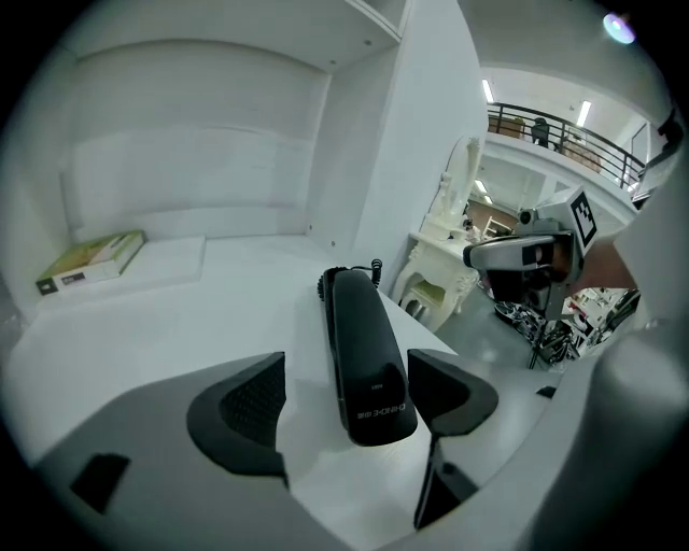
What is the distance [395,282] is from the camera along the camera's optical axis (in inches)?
43.71

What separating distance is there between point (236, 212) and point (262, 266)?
17.5 centimetres

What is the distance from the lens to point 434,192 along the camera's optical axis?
0.866m

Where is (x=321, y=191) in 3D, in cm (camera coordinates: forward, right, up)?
(38.9, -6.2, 21.7)

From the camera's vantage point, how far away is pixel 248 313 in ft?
0.677

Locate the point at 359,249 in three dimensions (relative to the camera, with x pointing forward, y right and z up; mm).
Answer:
(745, 63, 120)

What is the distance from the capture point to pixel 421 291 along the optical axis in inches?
39.14

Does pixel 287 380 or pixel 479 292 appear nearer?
pixel 287 380

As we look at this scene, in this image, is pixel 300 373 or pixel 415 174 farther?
pixel 415 174

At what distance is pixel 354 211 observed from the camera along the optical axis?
1.044 ft

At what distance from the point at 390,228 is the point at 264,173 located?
24.81 inches

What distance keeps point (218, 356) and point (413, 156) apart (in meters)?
0.933

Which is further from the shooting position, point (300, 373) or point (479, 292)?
point (479, 292)

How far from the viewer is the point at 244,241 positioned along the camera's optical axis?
371 millimetres

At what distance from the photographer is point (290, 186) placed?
1.314ft

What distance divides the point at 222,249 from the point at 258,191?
170mm

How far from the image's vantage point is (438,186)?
0.863m
